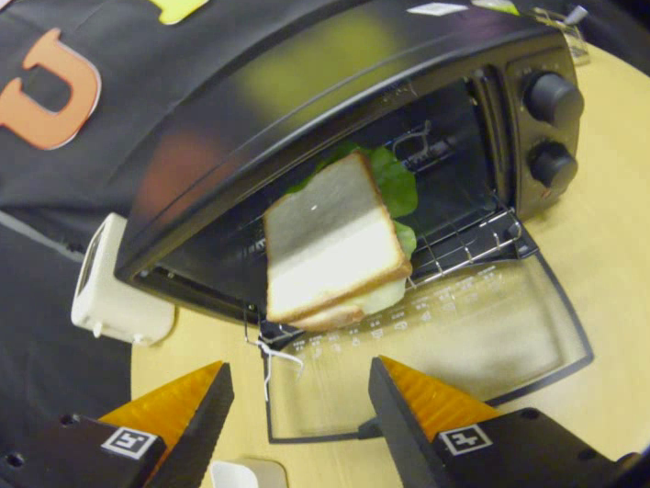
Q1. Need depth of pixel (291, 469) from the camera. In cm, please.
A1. About 20.1 centimeters

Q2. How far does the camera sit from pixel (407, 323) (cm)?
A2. About 24.9 centimeters

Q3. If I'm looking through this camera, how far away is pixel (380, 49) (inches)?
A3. About 4.9 inches

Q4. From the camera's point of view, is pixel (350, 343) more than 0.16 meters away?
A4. Yep

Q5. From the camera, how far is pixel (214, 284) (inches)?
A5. About 9.1 inches

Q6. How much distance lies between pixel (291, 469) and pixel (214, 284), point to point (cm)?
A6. About 22.3 centimeters

